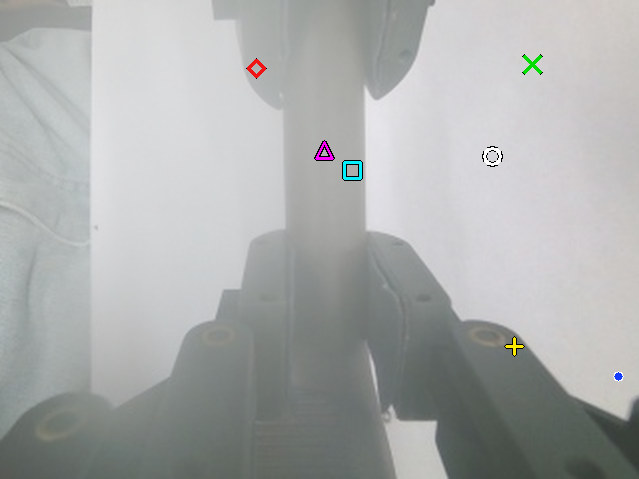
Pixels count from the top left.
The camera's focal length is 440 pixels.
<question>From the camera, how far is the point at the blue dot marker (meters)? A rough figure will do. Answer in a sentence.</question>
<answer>From the viewpoint of this photo, the point at the blue dot marker is 0.17 m away.</answer>
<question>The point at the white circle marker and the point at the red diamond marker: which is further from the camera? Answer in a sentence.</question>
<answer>Out of the point at the white circle marker and the point at the red diamond marker, the one further from the camera is the point at the white circle marker.</answer>
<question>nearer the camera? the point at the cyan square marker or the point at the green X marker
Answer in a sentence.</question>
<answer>Of the point at the cyan square marker and the point at the green X marker, nearest the camera position is the point at the cyan square marker.</answer>
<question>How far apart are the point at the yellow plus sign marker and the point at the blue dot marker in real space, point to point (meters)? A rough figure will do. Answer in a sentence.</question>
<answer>The point at the blue dot marker lies at a distance from the point at the yellow plus sign marker of about 0.13 m.</answer>
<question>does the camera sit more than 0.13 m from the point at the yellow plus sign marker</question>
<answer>No.</answer>
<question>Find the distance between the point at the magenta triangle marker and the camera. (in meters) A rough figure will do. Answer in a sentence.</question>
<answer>The estimated depth of the point at the magenta triangle marker from the camera is 0.08 m.</answer>
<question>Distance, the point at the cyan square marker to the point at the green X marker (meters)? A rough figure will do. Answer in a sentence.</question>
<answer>As the crow flies, the point at the cyan square marker to the point at the green X marker is 0.13 m.</answer>
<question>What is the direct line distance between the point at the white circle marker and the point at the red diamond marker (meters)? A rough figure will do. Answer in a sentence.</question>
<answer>The estimated distance from the point at the red diamond marker to the point at the white circle marker is 0.12 m.</answer>
